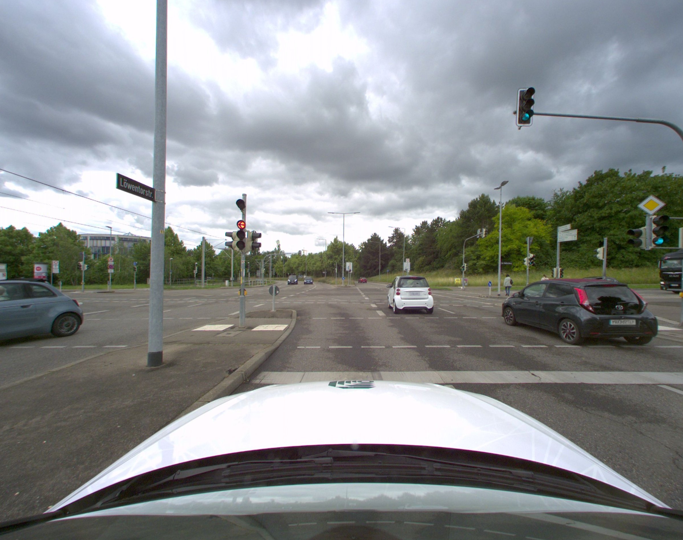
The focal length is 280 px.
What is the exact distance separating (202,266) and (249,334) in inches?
2760

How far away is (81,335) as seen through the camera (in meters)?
7.53

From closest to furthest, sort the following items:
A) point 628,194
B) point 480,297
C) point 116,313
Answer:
point 116,313
point 480,297
point 628,194

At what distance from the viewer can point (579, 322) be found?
579 cm

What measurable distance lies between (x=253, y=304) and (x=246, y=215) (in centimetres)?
841

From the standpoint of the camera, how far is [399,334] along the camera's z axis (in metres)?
7.12

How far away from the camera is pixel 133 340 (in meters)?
6.84

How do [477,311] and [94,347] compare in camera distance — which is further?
[477,311]

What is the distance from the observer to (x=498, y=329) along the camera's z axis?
25.4ft

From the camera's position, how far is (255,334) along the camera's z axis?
7.20 meters

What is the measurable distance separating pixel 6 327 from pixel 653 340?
14.0 metres

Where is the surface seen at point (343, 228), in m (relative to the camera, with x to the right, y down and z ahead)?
(0.39, -6.21, 43.02)

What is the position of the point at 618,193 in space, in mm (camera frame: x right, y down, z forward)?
(40987, -11113, 40362)

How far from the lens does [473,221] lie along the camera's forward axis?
5086 cm

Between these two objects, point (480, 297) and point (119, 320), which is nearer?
point (119, 320)

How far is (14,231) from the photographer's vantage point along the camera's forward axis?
56.1 meters

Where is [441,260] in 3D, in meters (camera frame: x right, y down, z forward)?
(24.32, -2.32, 66.83)

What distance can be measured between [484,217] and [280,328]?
54458mm

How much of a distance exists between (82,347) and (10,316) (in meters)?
1.85

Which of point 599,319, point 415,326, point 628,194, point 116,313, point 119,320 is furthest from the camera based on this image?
point 628,194

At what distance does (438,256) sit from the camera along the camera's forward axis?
71.1m

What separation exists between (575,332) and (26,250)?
83059 millimetres

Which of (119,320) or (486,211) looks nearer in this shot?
(119,320)
